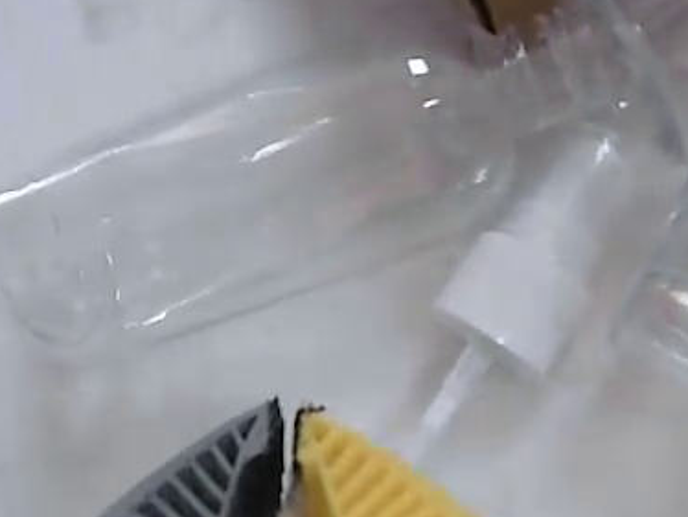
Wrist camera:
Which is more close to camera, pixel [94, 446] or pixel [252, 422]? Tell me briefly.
Pixel [252, 422] is nearer.
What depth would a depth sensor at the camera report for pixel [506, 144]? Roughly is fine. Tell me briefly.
Looks like 153 mm.
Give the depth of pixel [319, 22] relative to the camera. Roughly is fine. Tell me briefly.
176 mm.
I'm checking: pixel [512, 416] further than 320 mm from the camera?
no
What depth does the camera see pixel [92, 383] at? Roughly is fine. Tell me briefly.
174 mm or so.
